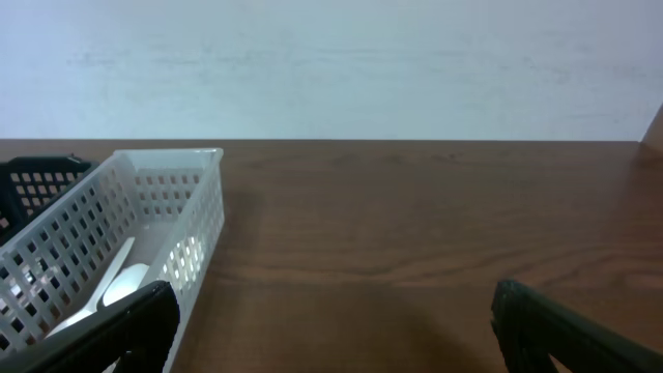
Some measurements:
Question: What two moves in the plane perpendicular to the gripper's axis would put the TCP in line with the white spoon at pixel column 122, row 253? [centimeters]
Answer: left by 22.0, down by 14.2

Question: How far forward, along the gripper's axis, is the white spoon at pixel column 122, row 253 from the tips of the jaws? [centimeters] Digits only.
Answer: 21.9

